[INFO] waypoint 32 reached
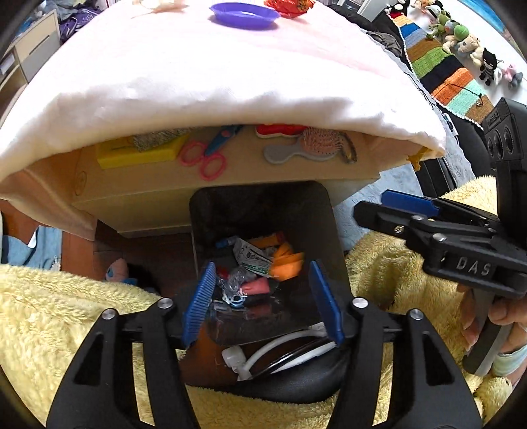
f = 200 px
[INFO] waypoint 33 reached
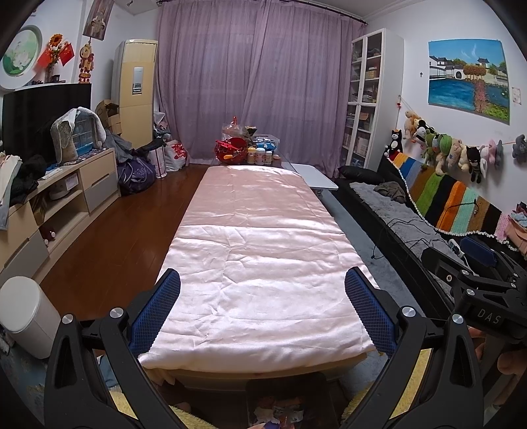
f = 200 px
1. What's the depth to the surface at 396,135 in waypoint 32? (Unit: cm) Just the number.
15.4
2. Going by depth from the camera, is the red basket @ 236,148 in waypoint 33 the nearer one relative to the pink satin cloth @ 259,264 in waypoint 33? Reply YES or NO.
NO.
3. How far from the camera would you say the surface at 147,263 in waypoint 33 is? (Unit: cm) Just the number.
95.4
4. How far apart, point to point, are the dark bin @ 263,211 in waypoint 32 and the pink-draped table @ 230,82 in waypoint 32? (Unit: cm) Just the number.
28.6
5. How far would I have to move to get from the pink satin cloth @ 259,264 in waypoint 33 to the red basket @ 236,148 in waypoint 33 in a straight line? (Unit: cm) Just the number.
92.0
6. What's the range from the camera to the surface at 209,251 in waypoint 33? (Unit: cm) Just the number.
50.7
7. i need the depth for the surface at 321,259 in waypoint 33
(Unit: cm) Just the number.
52.0
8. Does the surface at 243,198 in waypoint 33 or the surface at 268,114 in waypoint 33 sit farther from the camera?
surface at 268,114 in waypoint 33
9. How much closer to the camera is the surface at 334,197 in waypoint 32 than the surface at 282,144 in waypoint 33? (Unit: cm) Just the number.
207.6
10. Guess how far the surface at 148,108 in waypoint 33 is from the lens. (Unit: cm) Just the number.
181.0
